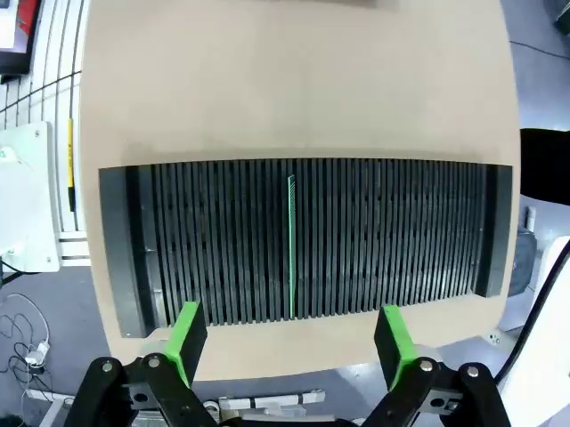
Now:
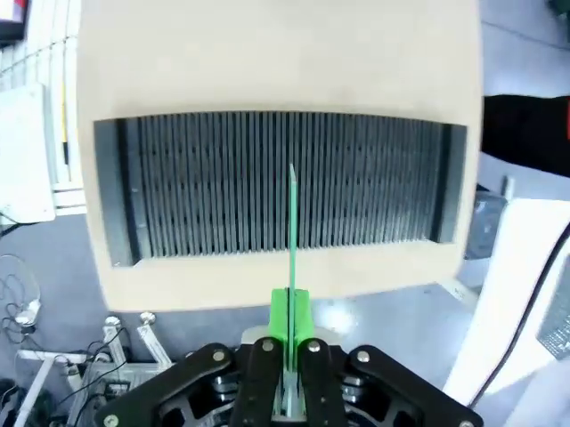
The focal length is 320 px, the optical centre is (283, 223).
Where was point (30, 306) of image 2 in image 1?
[39, 347]
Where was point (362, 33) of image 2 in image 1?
[401, 67]
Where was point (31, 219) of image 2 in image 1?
[34, 268]
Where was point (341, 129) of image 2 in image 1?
[384, 177]
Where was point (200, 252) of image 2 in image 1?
[225, 321]
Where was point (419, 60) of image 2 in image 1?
[459, 95]
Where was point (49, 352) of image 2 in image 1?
[58, 394]
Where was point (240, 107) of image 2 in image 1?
[269, 153]
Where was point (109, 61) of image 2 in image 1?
[118, 98]
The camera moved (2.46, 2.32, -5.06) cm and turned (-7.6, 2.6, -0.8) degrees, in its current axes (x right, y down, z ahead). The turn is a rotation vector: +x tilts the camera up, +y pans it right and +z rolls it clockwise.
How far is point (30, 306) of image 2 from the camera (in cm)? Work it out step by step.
In image 1: (39, 347)
Lens distortion: too large to triangulate
Depth by eye ~ 123.9 cm
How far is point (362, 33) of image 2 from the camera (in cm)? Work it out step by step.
In image 1: (401, 67)
Lens distortion: too large to triangulate
Depth by eye ~ 36.4 cm
